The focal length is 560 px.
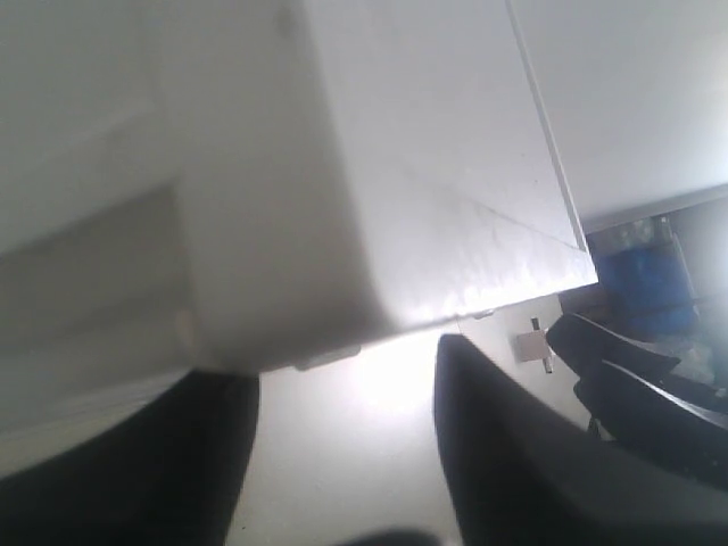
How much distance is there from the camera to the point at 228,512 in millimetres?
97

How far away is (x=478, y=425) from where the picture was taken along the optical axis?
9.1 centimetres

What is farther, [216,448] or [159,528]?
[216,448]

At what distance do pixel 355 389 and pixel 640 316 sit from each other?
3.42 meters

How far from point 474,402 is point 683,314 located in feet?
12.49

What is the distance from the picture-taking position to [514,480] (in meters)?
0.07

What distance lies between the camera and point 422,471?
59.6cm

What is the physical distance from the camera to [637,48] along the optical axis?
0.70m

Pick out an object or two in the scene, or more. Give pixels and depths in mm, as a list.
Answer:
- bottle (643, 290): 3446 mm

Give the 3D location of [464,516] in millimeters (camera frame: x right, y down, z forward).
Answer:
(18, 47, 99)

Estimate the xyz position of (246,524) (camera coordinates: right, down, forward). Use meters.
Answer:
(-0.073, 0.175, 0.356)

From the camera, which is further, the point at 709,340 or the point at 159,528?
the point at 709,340

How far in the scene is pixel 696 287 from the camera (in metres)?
3.33

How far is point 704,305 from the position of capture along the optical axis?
10.888 feet

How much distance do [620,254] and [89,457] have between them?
12.357ft

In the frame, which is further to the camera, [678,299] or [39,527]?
[678,299]

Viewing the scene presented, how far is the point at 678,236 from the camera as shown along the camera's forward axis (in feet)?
10.96

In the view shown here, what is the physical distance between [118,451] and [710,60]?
94.3 cm
